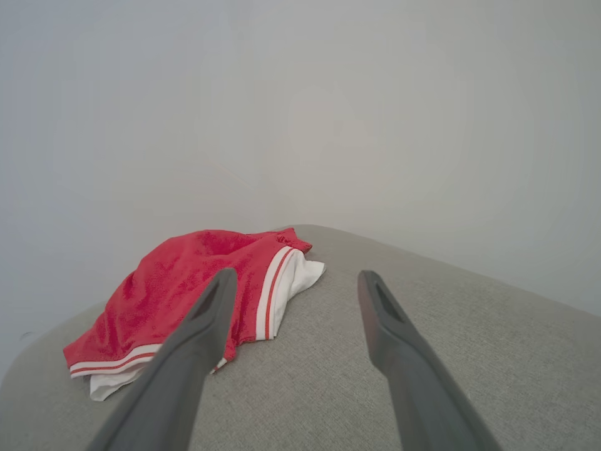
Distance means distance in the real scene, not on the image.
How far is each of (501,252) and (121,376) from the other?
536 mm

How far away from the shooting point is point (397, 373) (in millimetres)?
74

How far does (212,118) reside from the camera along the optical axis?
2.917 feet

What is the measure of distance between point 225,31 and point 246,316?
0.831 m

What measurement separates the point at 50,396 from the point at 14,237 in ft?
1.905

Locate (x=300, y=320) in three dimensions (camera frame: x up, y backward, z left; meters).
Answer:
(-0.101, -0.322, 0.000)

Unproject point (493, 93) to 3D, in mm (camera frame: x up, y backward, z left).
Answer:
(179, -434, -262)

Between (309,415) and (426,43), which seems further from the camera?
(426,43)

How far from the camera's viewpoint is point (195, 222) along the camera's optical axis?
0.924 m

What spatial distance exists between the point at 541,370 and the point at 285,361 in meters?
0.197

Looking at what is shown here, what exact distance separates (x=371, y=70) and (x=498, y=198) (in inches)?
11.74

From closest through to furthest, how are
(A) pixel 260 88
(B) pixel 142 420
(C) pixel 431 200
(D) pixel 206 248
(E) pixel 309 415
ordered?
1. (B) pixel 142 420
2. (E) pixel 309 415
3. (D) pixel 206 248
4. (C) pixel 431 200
5. (A) pixel 260 88

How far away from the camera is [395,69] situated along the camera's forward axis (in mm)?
523

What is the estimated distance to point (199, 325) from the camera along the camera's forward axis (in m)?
0.083

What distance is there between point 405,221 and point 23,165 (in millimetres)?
829

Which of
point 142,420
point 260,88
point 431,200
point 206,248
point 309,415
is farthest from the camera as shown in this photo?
point 260,88

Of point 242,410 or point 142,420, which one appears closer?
point 142,420

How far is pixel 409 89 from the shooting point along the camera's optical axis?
1.698ft

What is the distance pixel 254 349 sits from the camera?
0.289m

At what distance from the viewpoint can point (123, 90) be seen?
0.753 metres

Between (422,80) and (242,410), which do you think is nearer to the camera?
(242,410)

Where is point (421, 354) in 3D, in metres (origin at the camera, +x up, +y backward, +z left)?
(-0.032, -0.074, -0.030)

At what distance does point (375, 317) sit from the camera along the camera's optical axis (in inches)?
3.47
